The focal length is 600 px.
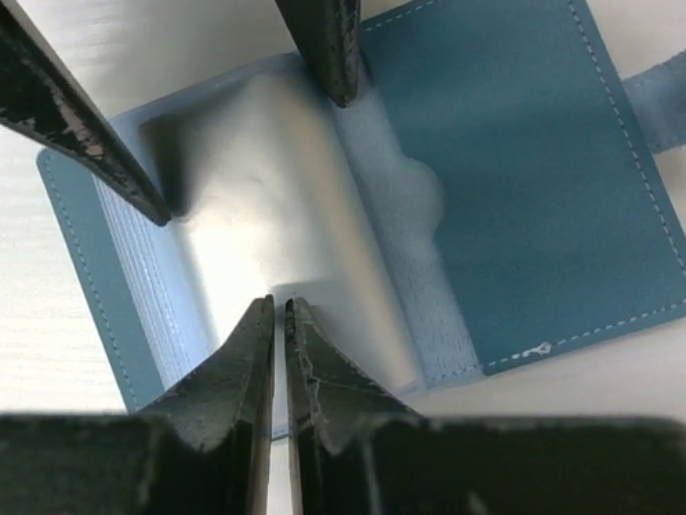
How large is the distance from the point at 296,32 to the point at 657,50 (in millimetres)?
99

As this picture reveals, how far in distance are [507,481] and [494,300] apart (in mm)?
140

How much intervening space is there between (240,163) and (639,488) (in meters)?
0.14

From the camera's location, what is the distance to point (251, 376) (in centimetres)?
9.3

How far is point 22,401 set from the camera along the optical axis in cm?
17.9

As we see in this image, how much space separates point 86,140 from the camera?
115 millimetres

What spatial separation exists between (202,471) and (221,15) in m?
0.16

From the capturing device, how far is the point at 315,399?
8.5cm

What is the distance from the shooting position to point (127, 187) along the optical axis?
0.440ft

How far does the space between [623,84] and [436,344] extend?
3.36 inches

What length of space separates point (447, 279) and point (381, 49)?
0.07 metres

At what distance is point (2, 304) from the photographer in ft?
0.58

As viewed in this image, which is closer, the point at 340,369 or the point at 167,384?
the point at 340,369

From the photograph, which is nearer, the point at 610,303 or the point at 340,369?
the point at 340,369

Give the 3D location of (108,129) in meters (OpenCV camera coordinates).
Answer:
(-0.049, -0.027, 0.119)

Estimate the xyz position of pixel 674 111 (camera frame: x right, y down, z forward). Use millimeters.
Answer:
(84, -37, 159)

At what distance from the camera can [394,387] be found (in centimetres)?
16.6

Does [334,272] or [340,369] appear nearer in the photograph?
[340,369]

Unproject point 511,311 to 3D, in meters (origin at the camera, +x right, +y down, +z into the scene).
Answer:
(0.046, 0.015, 0.169)

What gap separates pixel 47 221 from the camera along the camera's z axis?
0.18 metres

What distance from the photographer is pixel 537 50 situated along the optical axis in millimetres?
165
